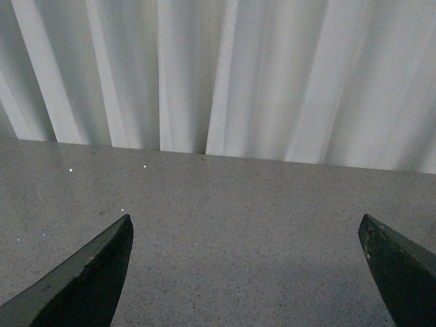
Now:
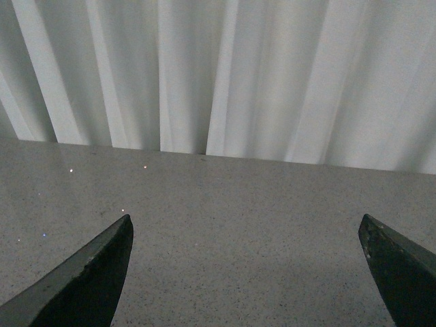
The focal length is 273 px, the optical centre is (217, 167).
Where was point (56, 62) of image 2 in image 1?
[56, 61]
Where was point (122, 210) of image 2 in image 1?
[122, 209]
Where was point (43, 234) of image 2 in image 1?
[43, 234]
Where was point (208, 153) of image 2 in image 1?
[207, 153]
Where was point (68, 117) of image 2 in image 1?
[67, 117]
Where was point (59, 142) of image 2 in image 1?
[59, 141]
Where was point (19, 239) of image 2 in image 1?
[18, 239]
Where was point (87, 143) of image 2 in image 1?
[86, 142]
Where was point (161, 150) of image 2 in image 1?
[161, 149]
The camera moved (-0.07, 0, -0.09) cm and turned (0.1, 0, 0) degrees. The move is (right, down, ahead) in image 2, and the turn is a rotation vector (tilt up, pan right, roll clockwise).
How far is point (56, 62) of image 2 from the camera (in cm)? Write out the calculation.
Match in image 1: (56, 61)
Lens distortion: small
With the camera's turn undone = (56, 61) rotated by (-0.1, 0, 0) degrees = (56, 62)
Shift in x = 56 - 56 = 0 px, too small to triangulate
Depth ~ 59.0 cm
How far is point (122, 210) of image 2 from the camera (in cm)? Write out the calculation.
Match in image 1: (122, 209)
Lens distortion: small
With the camera's turn undone = (122, 209) rotated by (-0.1, 0, 0) degrees = (122, 209)
Shift in y = 209 - 210 = -1 px, too small to triangulate
Depth ~ 50.8 cm
